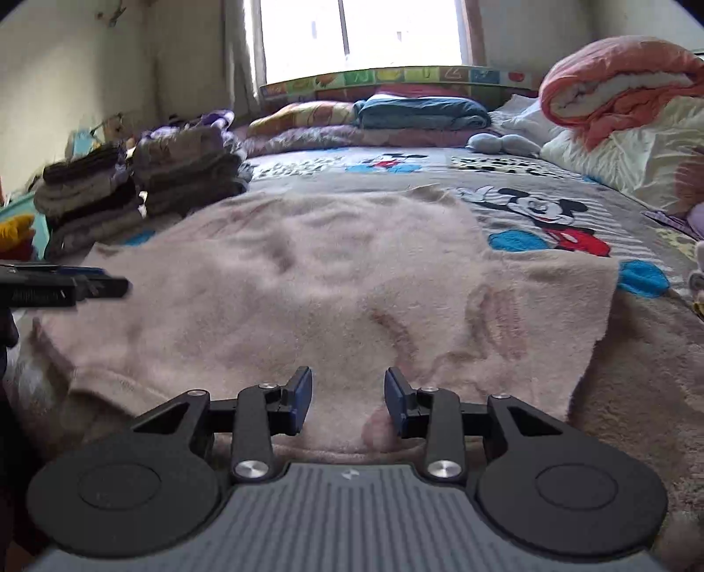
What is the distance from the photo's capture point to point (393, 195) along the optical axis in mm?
452

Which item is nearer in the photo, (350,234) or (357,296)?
(357,296)

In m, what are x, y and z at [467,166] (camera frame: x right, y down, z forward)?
(0.278, -0.301, 0.683)

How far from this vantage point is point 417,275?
0.874 ft

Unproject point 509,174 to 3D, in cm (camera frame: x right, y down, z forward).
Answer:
(35.4, -26.9, 61.9)

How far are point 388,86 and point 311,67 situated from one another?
52.9 centimetres

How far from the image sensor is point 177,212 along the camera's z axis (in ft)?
2.04

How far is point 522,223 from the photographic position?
0.37 m

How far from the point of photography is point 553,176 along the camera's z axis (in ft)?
1.98

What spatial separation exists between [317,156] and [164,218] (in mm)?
646

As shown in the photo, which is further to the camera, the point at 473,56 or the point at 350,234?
the point at 473,56

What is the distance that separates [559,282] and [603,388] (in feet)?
0.31

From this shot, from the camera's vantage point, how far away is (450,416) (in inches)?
3.04

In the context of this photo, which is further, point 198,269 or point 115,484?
point 198,269

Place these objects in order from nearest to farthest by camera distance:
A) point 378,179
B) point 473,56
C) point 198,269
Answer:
point 198,269, point 378,179, point 473,56

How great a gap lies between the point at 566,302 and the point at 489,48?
5.835 feet

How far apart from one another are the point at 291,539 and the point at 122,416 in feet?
0.69

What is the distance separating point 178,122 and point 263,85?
0.70 meters

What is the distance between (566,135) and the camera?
2.358ft

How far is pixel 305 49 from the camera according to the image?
153.8 cm

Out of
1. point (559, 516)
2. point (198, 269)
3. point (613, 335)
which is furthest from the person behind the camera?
point (198, 269)

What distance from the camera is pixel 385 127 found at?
4.002 ft

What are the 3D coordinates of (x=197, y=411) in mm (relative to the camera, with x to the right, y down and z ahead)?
(-39, 30, 76)
